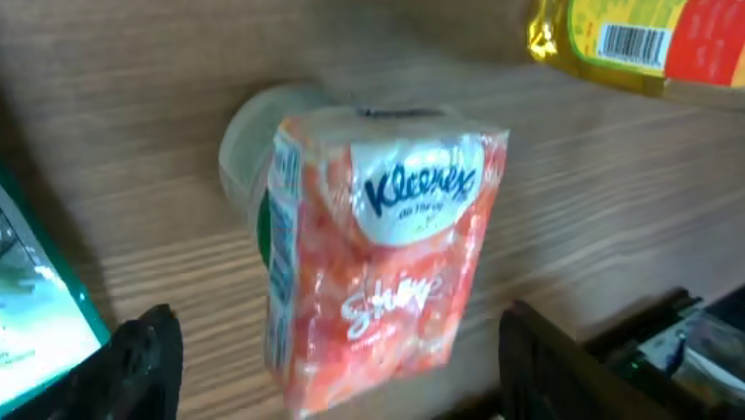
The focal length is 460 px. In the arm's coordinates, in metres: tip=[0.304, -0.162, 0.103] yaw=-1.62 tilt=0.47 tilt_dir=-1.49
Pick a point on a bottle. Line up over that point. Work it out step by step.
Bottle: pixel (668, 23)
Spot straight below the gripper: (237, 170)
Gap right in the image ≈ 0.167 m
Gap up in the image ≈ 0.052 m
Image right, in the arm's axes = (cos(yaw), sin(yaw)) = (cos(-1.62), sin(-1.62)) = (-0.049, -0.999)
Image up, in the arm's axes = (-sin(yaw), cos(yaw)) = (0.999, -0.049)
Move = gap right · image right + gap up · image up = 0.167 · (-0.049, -0.999) + 0.052 · (0.999, -0.049) = (0.044, -0.169) m
New position = tip + move = (0.304, -0.162) + (0.044, -0.169) = (0.348, -0.331) m
Length of the move = √(0.044² + (-0.169)²) = 0.175 m
Lined up to begin with (within 0.02 m)? 0.175 ≥ 0.02, so no
